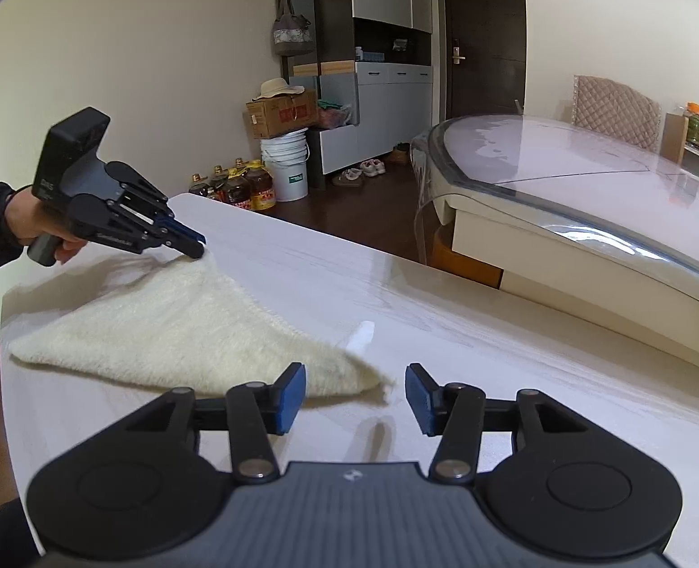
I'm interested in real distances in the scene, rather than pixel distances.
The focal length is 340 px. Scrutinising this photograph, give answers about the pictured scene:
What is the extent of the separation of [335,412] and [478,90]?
3.435m

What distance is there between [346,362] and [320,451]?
60 mm

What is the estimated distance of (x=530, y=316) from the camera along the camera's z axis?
241 millimetres

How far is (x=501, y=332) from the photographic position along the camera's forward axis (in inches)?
9.03

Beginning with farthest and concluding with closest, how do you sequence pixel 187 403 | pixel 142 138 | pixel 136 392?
pixel 142 138 > pixel 136 392 > pixel 187 403

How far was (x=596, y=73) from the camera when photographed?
973 millimetres

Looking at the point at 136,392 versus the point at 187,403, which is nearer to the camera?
the point at 187,403

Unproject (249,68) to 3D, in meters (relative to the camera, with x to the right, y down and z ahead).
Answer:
(-0.658, -1.418, 1.801)

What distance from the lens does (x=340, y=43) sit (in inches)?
78.73

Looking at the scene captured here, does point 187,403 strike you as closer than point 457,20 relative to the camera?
Yes

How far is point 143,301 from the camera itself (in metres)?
0.282

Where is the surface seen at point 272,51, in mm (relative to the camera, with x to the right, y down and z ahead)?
(-535, -1611, 1867)

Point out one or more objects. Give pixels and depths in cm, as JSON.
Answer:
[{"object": "towel", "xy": [182, 331], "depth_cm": 23.8}]

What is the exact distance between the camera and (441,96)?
2919 mm

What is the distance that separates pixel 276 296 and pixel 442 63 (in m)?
3.447

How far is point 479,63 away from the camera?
2.549m

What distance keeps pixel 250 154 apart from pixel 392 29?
179.6 cm

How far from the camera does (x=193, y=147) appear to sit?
5.710ft
